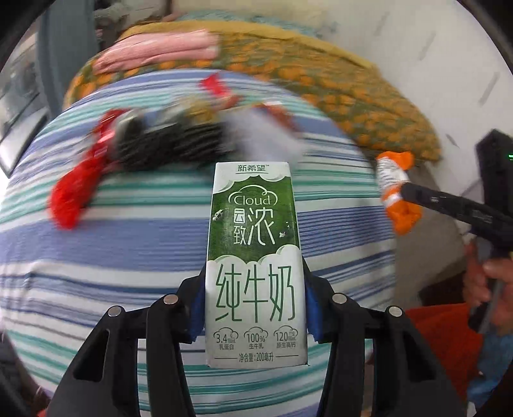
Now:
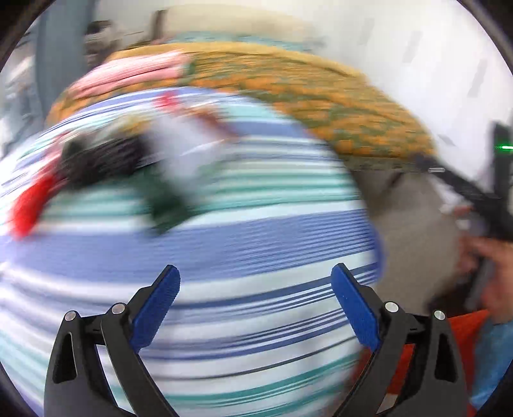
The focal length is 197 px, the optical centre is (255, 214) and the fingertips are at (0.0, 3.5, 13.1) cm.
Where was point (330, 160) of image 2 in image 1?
[366, 161]
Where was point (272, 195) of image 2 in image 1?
[332, 190]
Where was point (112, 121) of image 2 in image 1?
[170, 103]
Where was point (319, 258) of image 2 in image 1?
[366, 241]
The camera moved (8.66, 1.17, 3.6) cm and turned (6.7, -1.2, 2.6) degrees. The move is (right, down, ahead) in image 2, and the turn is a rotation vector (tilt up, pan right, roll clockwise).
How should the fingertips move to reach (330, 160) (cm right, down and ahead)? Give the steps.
Same point in image 1: (366, 161)
Lens distortion: too large to triangulate
Depth ≈ 27.5 cm
Right of the camera ≈ 11.2 cm
Down from the camera ≈ -8.2 cm
From the fingertips = (right, down, depth) - fingertips = (11.2, -8.2, 27.5) - (0.0, 3.5, 13.1) = (11.2, -11.7, 14.4) cm
Is that point where the fingertips would close? no
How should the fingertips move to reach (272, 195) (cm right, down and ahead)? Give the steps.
Same point in image 1: (332, 190)
Lens distortion: too large to triangulate
Depth ≈ 20.6 cm
Right of the camera = (x - centre x) × depth / focal length = (272 - 255) × 20.6 / 197 = 1.8 cm
Down from the camera = (y - centre y) × depth / focal length = (195 - 214) × 20.6 / 197 = -2.0 cm
From the fingertips = (right, down, depth) - fingertips = (1.8, -2.0, 20.6) - (0.0, 3.5, 13.1) = (1.8, -5.5, 7.5) cm
Is that point where the fingertips would close? no
